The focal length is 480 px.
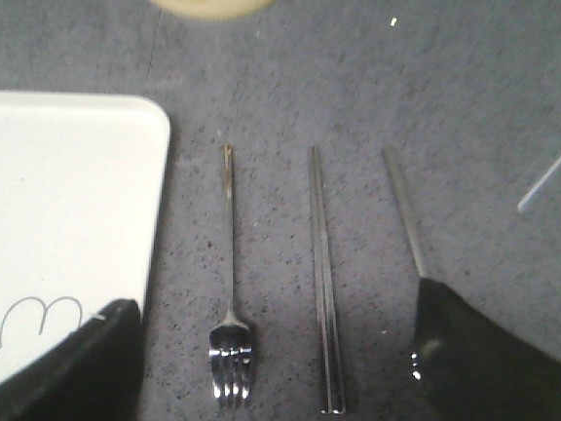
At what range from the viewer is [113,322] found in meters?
0.10

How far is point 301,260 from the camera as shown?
0.32 m

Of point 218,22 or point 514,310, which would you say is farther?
point 218,22

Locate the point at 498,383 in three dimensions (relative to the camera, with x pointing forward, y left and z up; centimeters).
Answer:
(8.1, -3.6, -2.8)

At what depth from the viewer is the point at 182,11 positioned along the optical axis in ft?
1.40

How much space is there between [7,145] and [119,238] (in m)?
0.12

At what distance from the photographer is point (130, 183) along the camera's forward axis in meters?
0.34

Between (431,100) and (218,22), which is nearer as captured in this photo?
(431,100)

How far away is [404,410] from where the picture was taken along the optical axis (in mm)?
284

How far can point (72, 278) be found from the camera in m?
0.31

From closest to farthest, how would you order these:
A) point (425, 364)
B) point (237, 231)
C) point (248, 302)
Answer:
point (425, 364) → point (248, 302) → point (237, 231)

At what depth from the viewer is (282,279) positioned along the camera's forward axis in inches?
12.50

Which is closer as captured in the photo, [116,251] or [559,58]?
[116,251]

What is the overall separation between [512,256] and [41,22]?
424mm

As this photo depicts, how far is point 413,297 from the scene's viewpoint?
31.5cm

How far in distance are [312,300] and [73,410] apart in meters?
0.24

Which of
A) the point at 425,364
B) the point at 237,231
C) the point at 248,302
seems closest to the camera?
the point at 425,364

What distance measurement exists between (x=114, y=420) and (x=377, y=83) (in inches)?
13.96

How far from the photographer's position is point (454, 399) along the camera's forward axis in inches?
3.88

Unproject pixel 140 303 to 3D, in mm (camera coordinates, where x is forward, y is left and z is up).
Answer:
(293, 85, -57)

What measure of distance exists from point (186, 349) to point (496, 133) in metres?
0.28

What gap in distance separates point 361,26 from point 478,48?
103mm

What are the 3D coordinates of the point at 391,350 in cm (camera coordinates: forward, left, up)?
(29.9, -6.8, -8.6)
